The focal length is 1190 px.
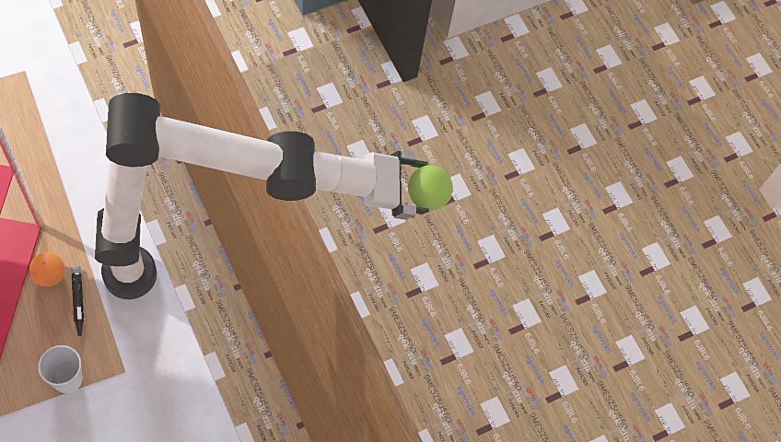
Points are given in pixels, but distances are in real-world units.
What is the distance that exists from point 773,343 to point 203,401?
5.666 ft

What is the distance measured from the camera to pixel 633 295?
10.487ft

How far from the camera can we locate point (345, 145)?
331.5 centimetres

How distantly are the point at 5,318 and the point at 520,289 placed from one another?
4.860 ft

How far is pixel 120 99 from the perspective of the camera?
1.663 m

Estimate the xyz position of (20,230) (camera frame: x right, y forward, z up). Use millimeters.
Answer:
(-676, 2181, -18)

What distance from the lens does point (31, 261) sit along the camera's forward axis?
2117 mm

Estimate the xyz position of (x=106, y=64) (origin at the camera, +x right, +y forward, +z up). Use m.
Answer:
(-0.801, 3.362, 0.440)

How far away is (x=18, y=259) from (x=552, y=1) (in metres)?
1.968

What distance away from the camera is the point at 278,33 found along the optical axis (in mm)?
3451

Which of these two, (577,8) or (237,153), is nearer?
(237,153)

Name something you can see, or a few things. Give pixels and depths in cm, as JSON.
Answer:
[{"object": "marker", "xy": [77, 299], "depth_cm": 212.2}]

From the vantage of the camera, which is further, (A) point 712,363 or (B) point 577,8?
(B) point 577,8

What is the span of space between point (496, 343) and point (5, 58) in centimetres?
143.8

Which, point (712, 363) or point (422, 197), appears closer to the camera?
point (422, 197)

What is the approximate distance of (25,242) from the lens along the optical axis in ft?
7.125

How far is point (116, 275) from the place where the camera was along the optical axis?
2108mm

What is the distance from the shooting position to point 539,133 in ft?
11.094
